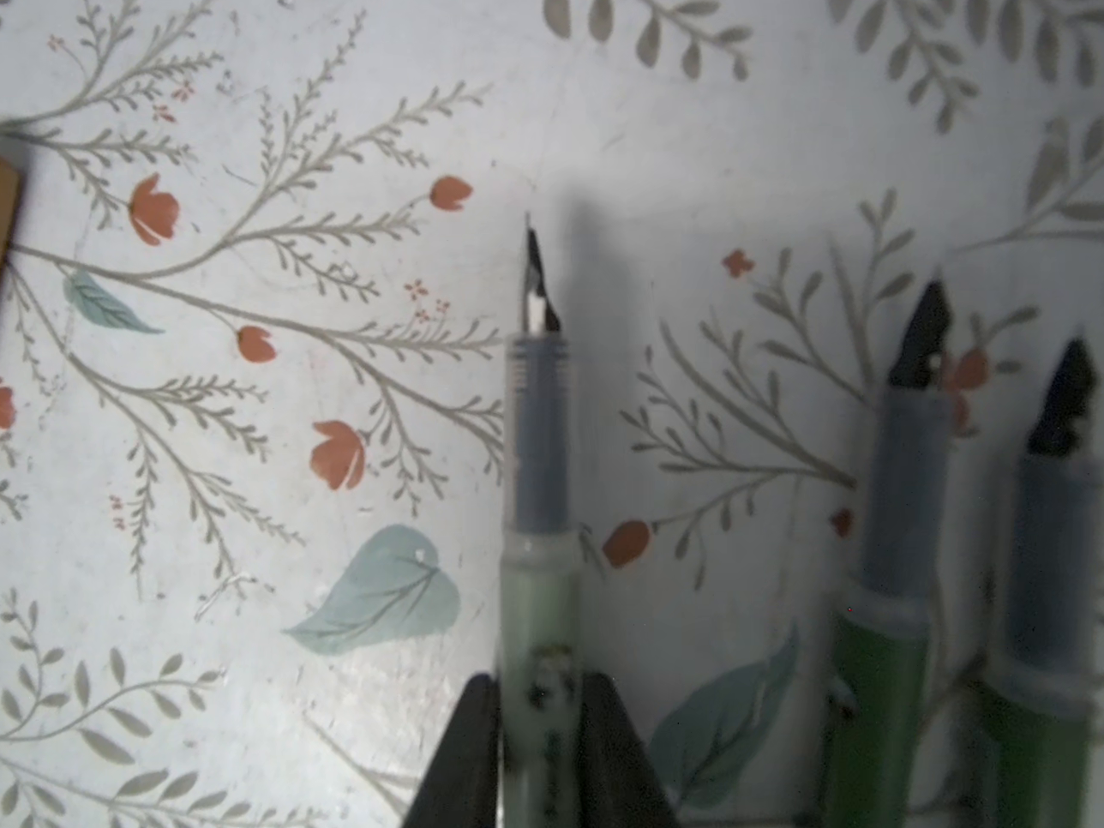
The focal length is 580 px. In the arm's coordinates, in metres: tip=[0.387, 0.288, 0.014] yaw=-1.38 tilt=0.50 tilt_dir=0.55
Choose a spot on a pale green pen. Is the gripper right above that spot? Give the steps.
Pale green pen: pixel (540, 657)
Where the gripper would land: (549, 711)
Error right in the image ~ 0.002 m
Error up in the image ~ 0.016 m
Image right, in the arm's axes = (cos(yaw), sin(yaw)) = (cos(-1.38), sin(-1.38)) = (0.190, -0.982)
Image up, in the arm's axes = (-sin(yaw), cos(yaw)) = (0.982, 0.190)
Move = error right * image right + error up * image up = 0.002 * (0.190, -0.982) + 0.016 * (0.982, 0.190) = (0.016, 0.001) m
Target = tip + move = (0.387, 0.288) + (0.016, 0.001) = (0.403, 0.289) m
Length of the move = sqrt(0.016**2 + 0.001**2) = 0.016 m
Lined up (within 0.02 m)? 0.016 < 0.02, so yes
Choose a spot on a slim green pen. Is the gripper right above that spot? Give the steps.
Slim green pen: pixel (877, 679)
Where the gripper would land: (549, 711)
Error right in the image ~ 0.047 m
Error up in the image ~ 0.012 m
Image right, in the arm's axes = (cos(yaw), sin(yaw)) = (cos(-1.38), sin(-1.38)) = (0.190, -0.982)
Image up, in the arm's axes = (-sin(yaw), cos(yaw)) = (0.982, 0.190)
Move = error right * image right + error up * image up = 0.047 * (0.190, -0.982) + 0.012 * (0.982, 0.190) = (0.021, -0.044) m
Target = tip + move = (0.387, 0.288) + (0.021, -0.044) = (0.408, 0.244) m
Length of the move = sqrt(0.021**2 + (-0.044)**2) = 0.049 m
Lined up (within 0.02 m)? 0.049 >= 0.02, so no
